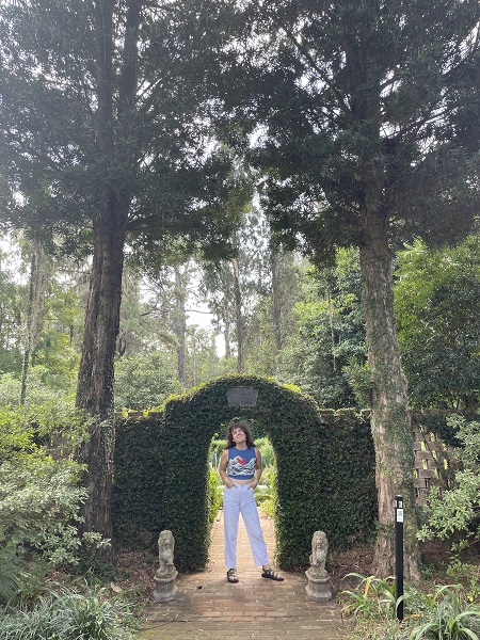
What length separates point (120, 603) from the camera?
3.96m

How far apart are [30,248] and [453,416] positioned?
7.81m

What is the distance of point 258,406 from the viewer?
559cm

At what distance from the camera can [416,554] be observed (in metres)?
4.47

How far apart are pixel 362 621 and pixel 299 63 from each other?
591 cm

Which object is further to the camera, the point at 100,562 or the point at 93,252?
the point at 93,252

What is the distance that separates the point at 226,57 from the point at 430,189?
9.67 feet

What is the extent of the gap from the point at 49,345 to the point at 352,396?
1049cm

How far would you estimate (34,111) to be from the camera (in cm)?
452

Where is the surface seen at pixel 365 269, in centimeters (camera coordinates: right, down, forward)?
(151, -61, 522)

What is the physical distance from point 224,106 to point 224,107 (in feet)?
0.04

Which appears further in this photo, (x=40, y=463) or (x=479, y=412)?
(x=479, y=412)

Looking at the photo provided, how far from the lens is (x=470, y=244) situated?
6566mm

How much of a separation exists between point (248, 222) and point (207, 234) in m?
10.2

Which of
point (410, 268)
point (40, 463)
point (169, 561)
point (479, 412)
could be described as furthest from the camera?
point (410, 268)

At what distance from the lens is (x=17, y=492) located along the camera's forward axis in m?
3.27

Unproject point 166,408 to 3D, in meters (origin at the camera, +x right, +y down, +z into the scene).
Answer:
(-0.95, 1.14, 5.63)

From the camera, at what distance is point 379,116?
4.88 meters

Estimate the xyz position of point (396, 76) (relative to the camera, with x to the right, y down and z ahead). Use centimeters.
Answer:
(160, -250, 445)

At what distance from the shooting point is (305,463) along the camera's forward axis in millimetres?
5480

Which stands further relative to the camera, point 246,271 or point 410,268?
point 246,271

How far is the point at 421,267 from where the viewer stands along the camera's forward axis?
6.84m

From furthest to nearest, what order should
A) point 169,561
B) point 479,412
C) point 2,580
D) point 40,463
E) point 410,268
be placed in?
point 410,268
point 479,412
point 169,561
point 40,463
point 2,580
